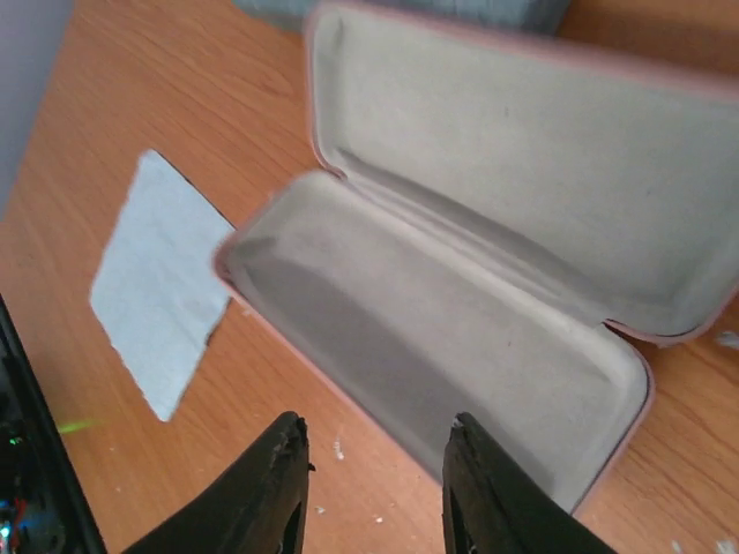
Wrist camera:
wrist cam: the pink case near (x=434, y=210) above or below the jaws' center line, how far
Tell me briefly.
The pink case near (x=434, y=210) is 1.5 cm up.
How far are you from the light-blue cloth near (x=157, y=297)? Measure from the fingertips. Tell me briefly.
It measures 24.5 cm.
can u tell if the pink case near (x=434, y=210) is left or right of gripper
Tell me briefly.
Going by the photo, right.
Distance the end effector must still advance to draw even with the pink case near (x=434, y=210)? Tell me briefly.
Still 9.4 cm.
